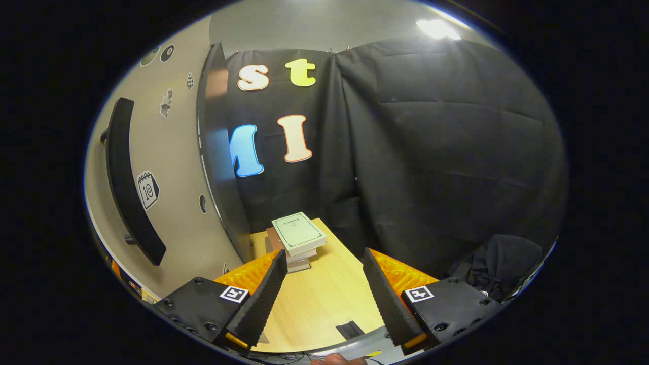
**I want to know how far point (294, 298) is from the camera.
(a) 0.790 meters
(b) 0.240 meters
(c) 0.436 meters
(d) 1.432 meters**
(c) 0.436 meters

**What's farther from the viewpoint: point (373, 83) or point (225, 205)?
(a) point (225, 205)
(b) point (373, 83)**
(b) point (373, 83)

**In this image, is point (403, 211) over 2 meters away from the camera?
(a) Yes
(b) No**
(b) No

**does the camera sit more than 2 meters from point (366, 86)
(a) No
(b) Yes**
(a) No

